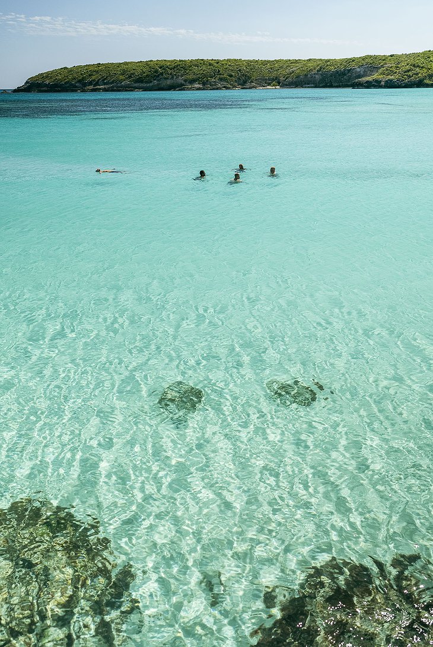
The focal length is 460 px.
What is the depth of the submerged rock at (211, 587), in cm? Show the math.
Edges: (205, 571), (215, 607)
True span ≈ 36.0 cm
Apparent span = √((215 - 205)² + (607 - 571)²) = 37 px
Distance = focal length × true span / apparent span = 460 × 36.0 / 37 = 447.6 cm
